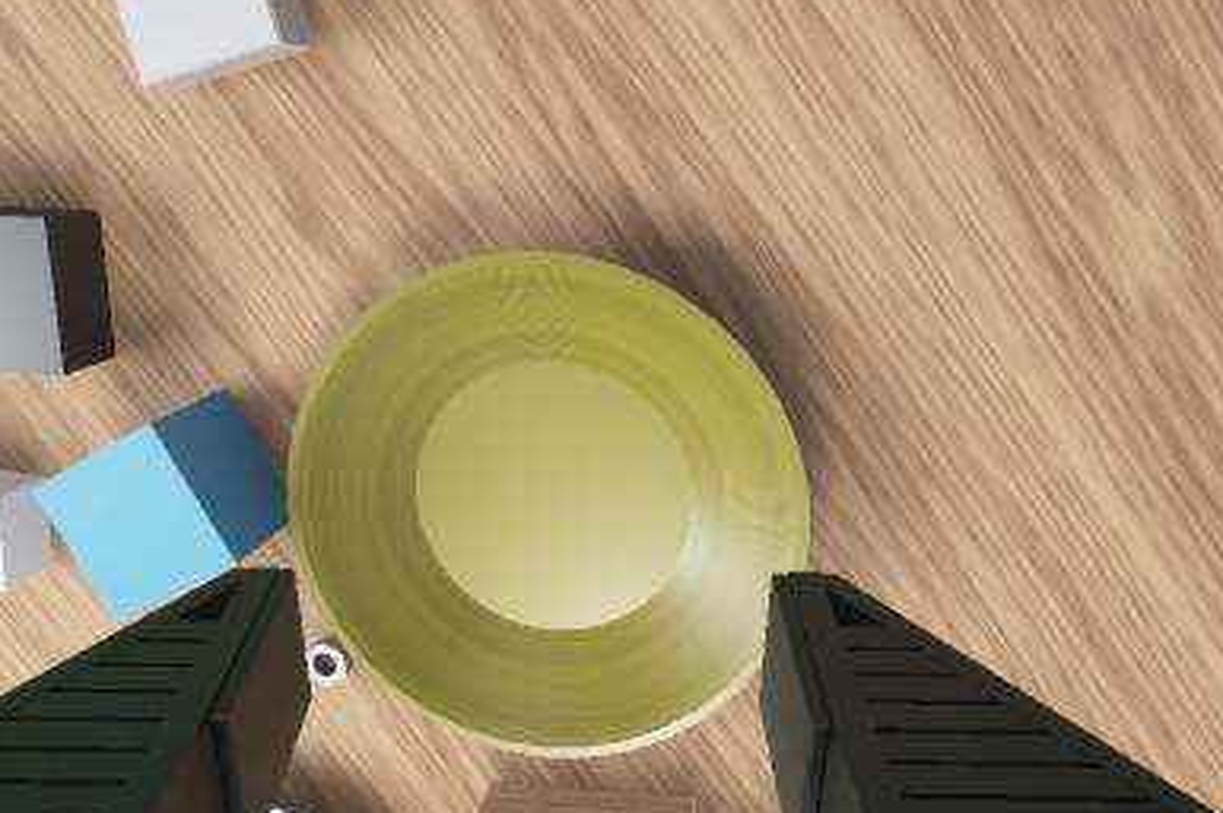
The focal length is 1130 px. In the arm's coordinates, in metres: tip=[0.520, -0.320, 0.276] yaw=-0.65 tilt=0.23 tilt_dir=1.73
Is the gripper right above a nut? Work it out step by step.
Nut: at (322, 668)
Where the gripper would land: (689, 327)
Offset right in the picture ~ -0.112 m
Offset up in the picture ~ -0.112 m
Picture right, in the arm's axes = (cos(yaw), sin(yaw)) = (cos(-0.65), sin(-0.65)) = (0.796, -0.605)
Picture up, in the arm's axes = (-sin(yaw), cos(yaw)) = (0.605, 0.796)
Move = offset right * picture right + offset up * picture up = -0.112 * (0.796, -0.605) + (-0.112) * (0.605, 0.796) = (-0.157, -0.021) m
Target = tip + move = (0.520, -0.320) + (-0.157, -0.021) = (0.363, -0.341) m
Distance to move = sqrt((-0.157)**2 + (-0.021)**2) = 0.158 m
Lined up (within 0.02 m)? 0.158 >= 0.02, so no
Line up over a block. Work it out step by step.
Block: at (169, 503)
Where the gripper would land: (689, 327)
Offset right in the picture ~ -0.133 m
Offset up in the picture ~ -0.046 m
Picture right, in the arm's axes = (cos(yaw), sin(yaw)) = (cos(-0.65), sin(-0.65)) = (0.796, -0.605)
Picture up, in the arm's axes = (-sin(yaw), cos(yaw)) = (0.605, 0.796)
Move = offset right * picture right + offset up * picture up = -0.133 * (0.796, -0.605) + (-0.046) * (0.605, 0.796) = (-0.134, 0.044) m
Target = tip + move = (0.520, -0.320) + (-0.134, 0.044) = (0.386, -0.276) m
Distance to move = sqrt((-0.134)**2 + 0.044**2) = 0.141 m
Lined up already (within 0.02 m)? 0.141 >= 0.02, so no
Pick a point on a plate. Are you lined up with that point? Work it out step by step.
Plate: at (544, 503)
Where the gripper would land: (689, 327)
Offset right in the picture ~ -0.040 m
Offset up in the picture ~ -0.053 m
Picture right, in the arm's axes = (cos(yaw), sin(yaw)) = (cos(-0.65), sin(-0.65)) = (0.796, -0.605)
Picture up, in the arm's axes = (-sin(yaw), cos(yaw)) = (0.605, 0.796)
Move = offset right * picture right + offset up * picture up = -0.040 * (0.796, -0.605) + (-0.053) * (0.605, 0.796) = (-0.064, -0.018) m
Target = tip + move = (0.520, -0.320) + (-0.064, -0.018) = (0.456, -0.338) m
Distance to move = sqrt((-0.064)**2 + (-0.018)**2) = 0.066 m
Lined up (within 0.02 m)? 0.066 >= 0.02, so no
